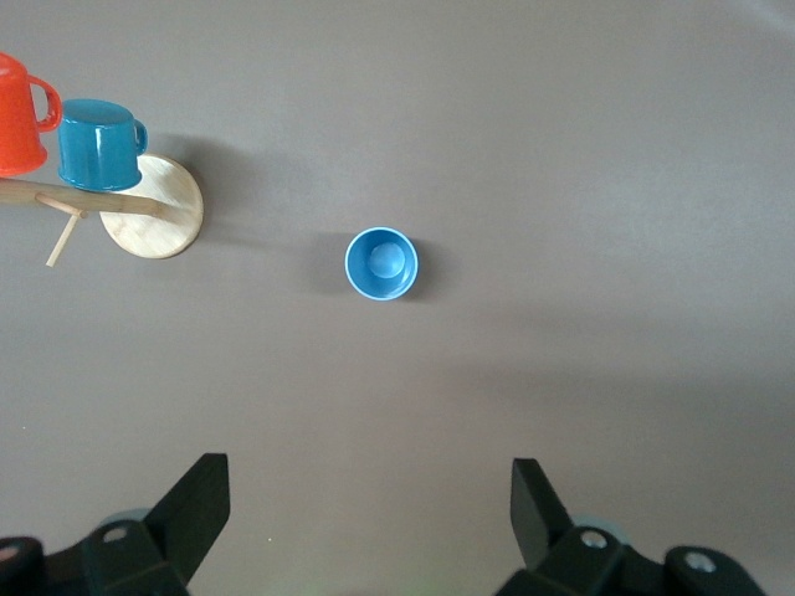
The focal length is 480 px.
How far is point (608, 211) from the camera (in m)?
0.61
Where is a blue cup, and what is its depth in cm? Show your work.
Position in the image: (101, 137)
Edge pixels: (103, 101), (103, 190)
Size in pixels = 190 - 101 = 89 px
True size ≈ 8.8 cm
Distance from the camera = focal length × true size / size in pixels = 480 × 8.8 / 89 = 47.5 cm
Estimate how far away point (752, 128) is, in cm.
59.0
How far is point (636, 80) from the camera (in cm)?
58.5
